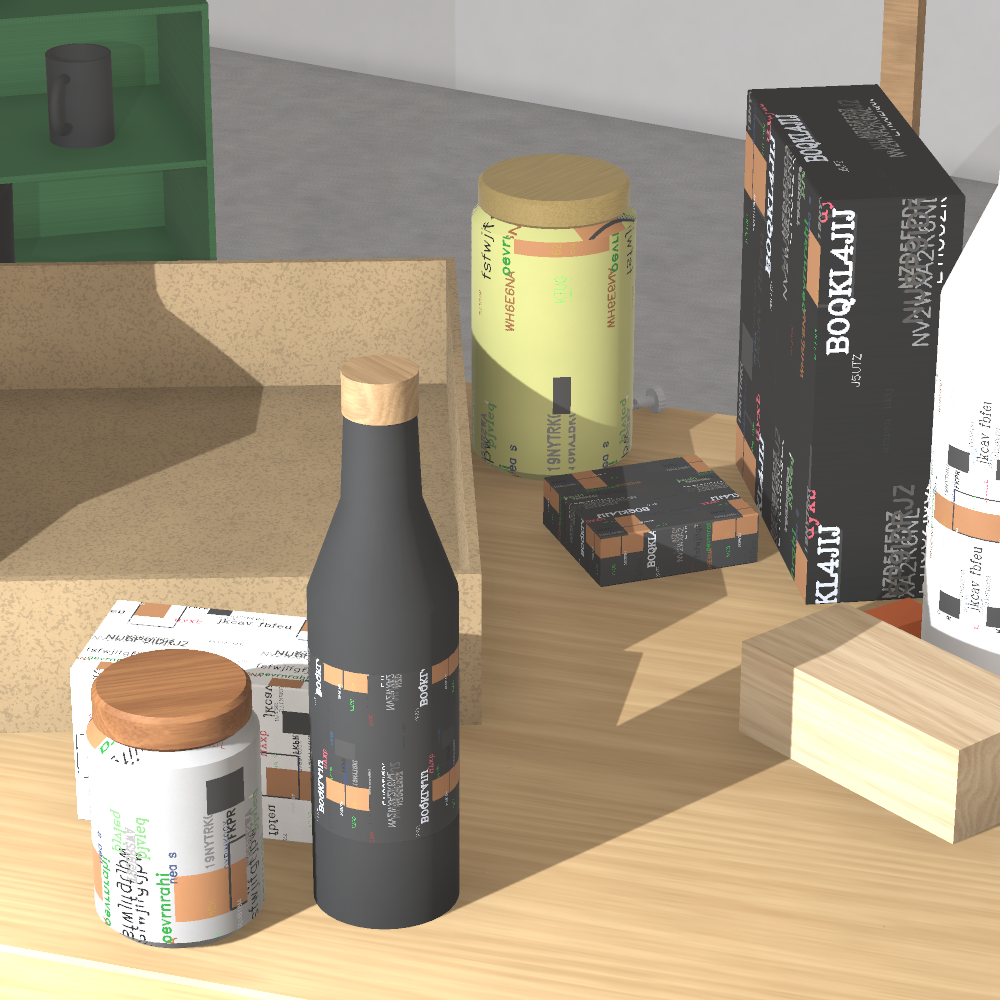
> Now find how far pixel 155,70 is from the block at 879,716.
8 ft
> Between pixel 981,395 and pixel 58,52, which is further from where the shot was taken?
pixel 58,52
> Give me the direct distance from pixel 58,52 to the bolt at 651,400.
6 ft
